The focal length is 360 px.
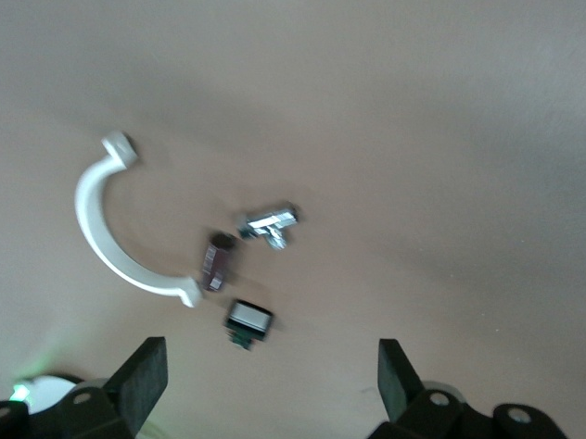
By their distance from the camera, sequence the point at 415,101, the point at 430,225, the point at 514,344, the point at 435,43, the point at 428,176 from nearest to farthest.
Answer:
the point at 435,43 < the point at 415,101 < the point at 428,176 < the point at 430,225 < the point at 514,344

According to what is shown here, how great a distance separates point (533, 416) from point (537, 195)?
26.4 cm

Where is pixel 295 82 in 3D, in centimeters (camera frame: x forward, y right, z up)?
(29.8, 0.2, 11.3)

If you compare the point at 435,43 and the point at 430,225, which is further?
the point at 430,225

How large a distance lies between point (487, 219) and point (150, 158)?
1.063ft

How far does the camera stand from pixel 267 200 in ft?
1.160

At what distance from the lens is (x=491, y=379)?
404 mm

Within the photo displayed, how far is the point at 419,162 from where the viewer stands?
309 mm

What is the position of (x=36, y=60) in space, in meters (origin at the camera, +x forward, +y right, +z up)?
(0.333, -0.238, 0.147)

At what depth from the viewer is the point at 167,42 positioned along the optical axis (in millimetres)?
303

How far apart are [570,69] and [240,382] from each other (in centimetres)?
48.7

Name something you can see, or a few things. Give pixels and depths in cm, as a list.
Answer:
- dark block [216, 262]: 37.4 cm
- white curved clip [104, 230]: 40.7 cm

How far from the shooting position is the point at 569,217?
305 millimetres

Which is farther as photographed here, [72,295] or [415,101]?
[72,295]

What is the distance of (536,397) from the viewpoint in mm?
405

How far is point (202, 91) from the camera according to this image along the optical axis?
0.317 metres

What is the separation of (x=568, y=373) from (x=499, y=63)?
33.7 cm

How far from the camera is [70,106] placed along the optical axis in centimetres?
34.8
